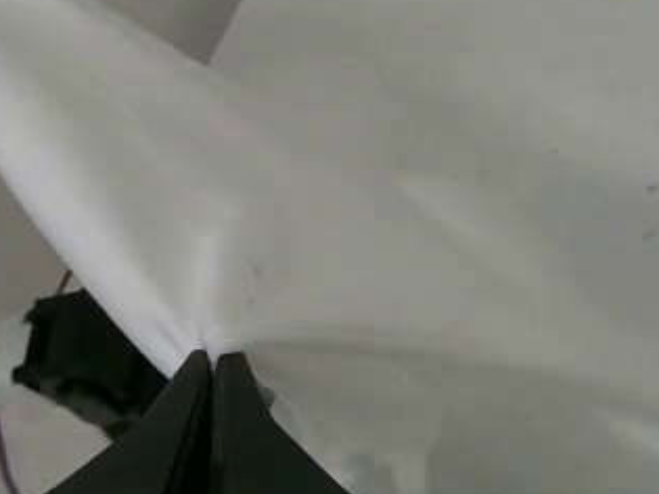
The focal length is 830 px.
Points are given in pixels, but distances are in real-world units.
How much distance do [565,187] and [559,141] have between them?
3.3 cm

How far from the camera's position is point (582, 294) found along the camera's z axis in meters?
0.461

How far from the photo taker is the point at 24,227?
2.779ft

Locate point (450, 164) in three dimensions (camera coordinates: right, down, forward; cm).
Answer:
(8.0, -5.5, 56.7)

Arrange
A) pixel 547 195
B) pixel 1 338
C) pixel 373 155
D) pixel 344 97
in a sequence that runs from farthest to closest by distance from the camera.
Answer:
pixel 344 97
pixel 373 155
pixel 1 338
pixel 547 195

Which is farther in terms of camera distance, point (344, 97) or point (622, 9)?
point (344, 97)

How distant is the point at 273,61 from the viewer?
77.5 centimetres

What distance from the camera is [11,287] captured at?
0.855 m

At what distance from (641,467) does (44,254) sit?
0.660m

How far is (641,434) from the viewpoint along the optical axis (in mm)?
409

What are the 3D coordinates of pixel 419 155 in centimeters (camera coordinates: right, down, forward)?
(6.2, -6.4, 59.1)

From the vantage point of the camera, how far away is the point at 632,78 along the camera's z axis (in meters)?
0.493

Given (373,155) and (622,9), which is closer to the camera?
(622,9)

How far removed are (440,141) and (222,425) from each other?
1.624 ft

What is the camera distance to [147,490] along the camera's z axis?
83mm

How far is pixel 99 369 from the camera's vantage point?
0.549 meters

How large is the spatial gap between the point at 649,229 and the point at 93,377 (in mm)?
355

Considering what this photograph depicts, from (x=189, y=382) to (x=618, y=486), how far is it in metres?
0.337

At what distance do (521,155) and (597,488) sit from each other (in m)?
0.209

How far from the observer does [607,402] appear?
420mm

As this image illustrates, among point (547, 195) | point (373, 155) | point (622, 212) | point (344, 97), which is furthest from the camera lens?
point (344, 97)

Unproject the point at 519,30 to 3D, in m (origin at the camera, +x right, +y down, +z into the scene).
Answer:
(0.127, -0.145, 0.570)

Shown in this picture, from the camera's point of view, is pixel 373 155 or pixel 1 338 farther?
pixel 373 155
